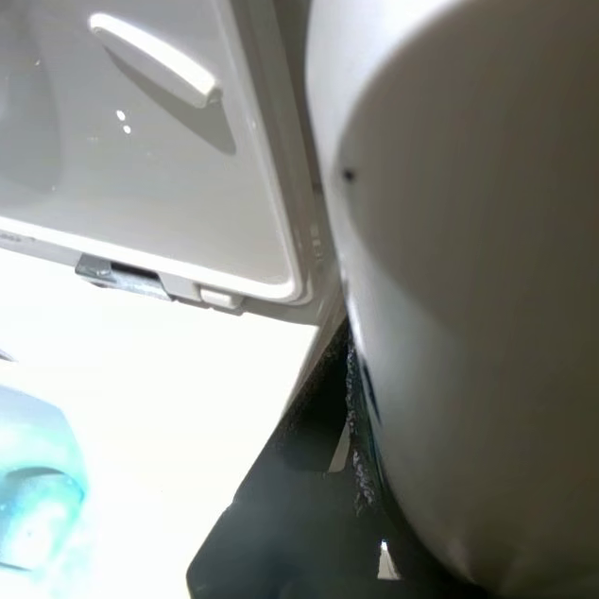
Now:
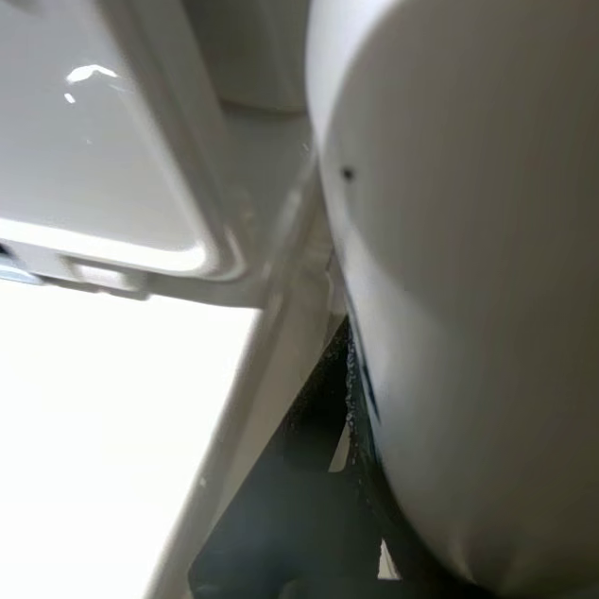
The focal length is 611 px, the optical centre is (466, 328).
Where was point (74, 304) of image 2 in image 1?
[190, 315]
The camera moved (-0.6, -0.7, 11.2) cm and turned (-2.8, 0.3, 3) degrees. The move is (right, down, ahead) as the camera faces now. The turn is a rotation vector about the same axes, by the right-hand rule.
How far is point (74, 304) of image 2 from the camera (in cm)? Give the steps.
In image 1: (190, 315)
Lens distortion: small
With the camera's turn undone = (190, 315) rotated by (2.8, -0.3, -3) degrees = (185, 300)
Parallax in x = 185 - 74 = 111 px
Pixels from centre = 185 - 466 = -281 px
Depth = (focal length · move right - pixels from centre · move ahead) / parallax = (611 · (-0.6) - (-281) · 11.2) / 111 = (-366.6 - (-3147.2)) / 111 = 2780.6 / 111 = 25.1 cm
